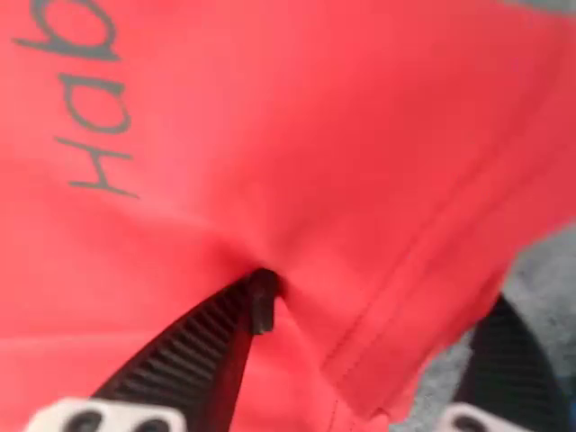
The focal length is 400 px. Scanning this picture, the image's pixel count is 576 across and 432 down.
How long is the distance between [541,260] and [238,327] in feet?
0.299

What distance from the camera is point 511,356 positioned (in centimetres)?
8.9

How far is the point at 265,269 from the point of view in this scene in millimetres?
123

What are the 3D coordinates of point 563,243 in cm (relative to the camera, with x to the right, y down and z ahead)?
(7.7, 0.8, 11.7)

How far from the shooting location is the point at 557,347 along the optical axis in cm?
14.6

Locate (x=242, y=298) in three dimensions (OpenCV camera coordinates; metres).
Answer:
(-0.015, 0.023, 0.114)

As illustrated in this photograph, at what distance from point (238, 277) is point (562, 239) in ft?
0.310

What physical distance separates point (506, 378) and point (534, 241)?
0.047 metres

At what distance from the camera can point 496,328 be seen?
9.8 cm

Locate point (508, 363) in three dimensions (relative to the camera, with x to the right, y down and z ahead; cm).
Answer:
(4.5, 3.2, 8.8)

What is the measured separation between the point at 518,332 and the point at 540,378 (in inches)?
0.56

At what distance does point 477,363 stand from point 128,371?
7.5 cm

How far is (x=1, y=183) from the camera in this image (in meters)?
0.111

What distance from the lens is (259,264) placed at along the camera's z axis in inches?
4.81

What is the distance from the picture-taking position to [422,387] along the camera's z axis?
162 mm

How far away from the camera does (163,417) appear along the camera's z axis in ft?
0.240

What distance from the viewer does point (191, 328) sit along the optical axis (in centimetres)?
10.0

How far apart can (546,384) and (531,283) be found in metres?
0.053
